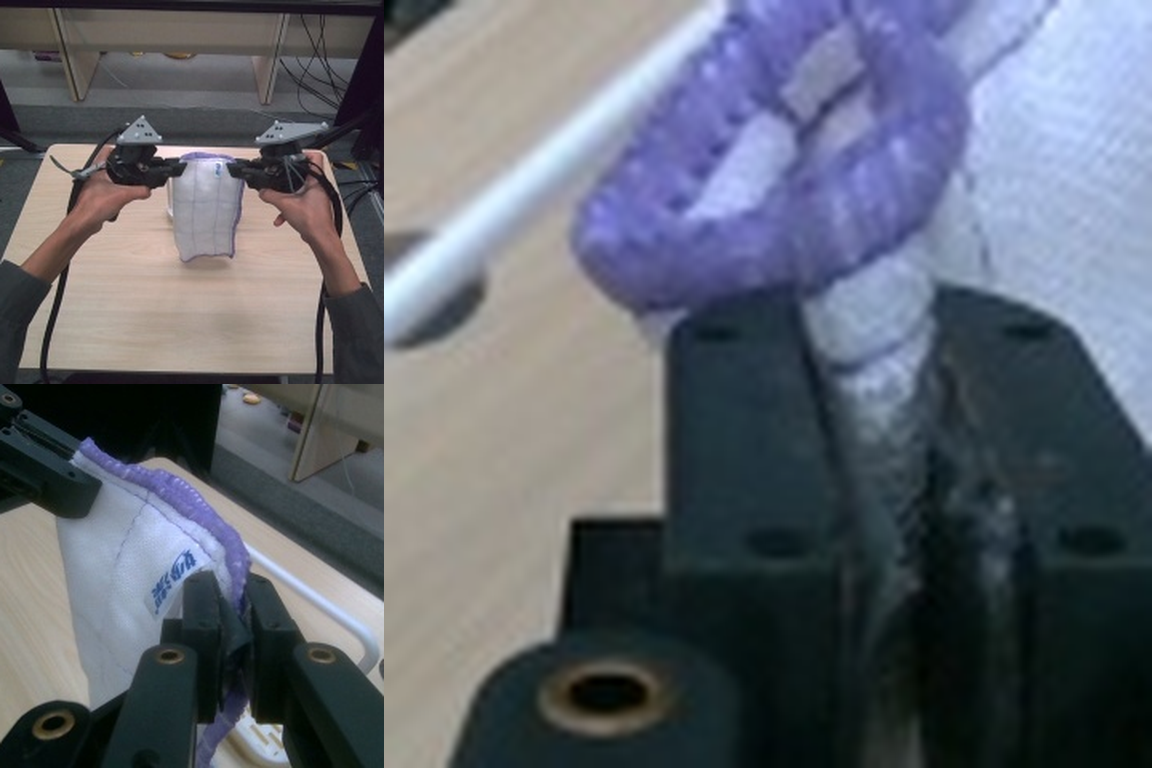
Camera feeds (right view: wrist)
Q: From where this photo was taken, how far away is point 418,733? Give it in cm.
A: 39.0 cm
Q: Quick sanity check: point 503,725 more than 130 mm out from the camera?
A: no
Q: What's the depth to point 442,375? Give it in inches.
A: 18.2 in
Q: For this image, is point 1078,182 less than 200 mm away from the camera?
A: yes
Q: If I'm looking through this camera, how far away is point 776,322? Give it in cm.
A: 9.8 cm
